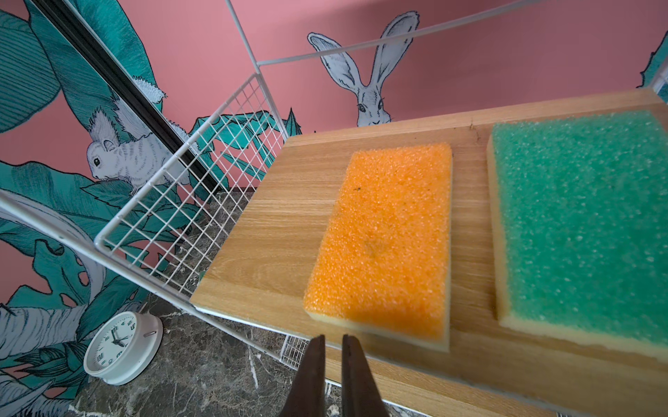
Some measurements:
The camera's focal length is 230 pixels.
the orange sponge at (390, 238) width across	6.7 cm
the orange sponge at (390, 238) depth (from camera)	12.5 cm
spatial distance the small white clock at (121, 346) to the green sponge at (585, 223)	62.5 cm
